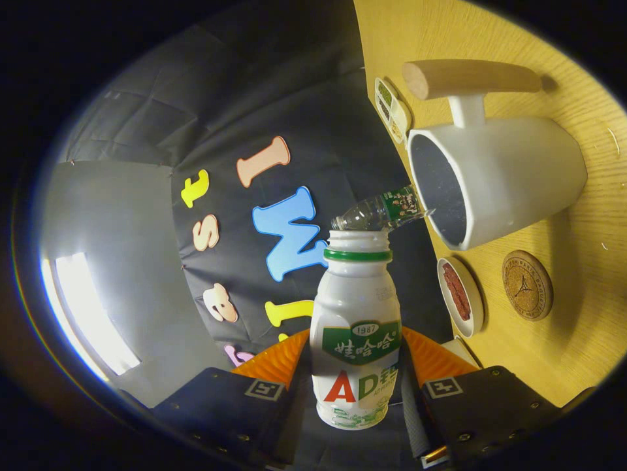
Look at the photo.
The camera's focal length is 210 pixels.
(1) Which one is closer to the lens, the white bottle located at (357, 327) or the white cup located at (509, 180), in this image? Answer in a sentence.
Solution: Weighing the white bottle located at (357, 327) against the white cup located at (509, 180) for camera distance, the nearer is the white cup.
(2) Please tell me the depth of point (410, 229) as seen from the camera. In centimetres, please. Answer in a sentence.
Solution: In this image, the depth of point (410, 229) is roughly 66.2 cm.
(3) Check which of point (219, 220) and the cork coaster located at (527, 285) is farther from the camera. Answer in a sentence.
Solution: Between the cork coaster located at (527, 285) and point (219, 220), the one that lies farther from the camera is point (219, 220).
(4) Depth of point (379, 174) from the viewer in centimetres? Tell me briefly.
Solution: Along the camera's viewing axis, point (379, 174) is 72.4 cm out.
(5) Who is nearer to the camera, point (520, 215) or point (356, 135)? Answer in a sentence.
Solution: Of point (520, 215) and point (356, 135), the camera is closer to point (520, 215).
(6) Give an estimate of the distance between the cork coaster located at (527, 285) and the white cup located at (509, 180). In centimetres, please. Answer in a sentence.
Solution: Taking depth into account, the cork coaster located at (527, 285) and the white cup located at (509, 180) are 15.4 cm apart.
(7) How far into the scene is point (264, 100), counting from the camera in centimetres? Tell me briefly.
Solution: In camera coordinates, point (264, 100) has a depth of 80.9 cm.
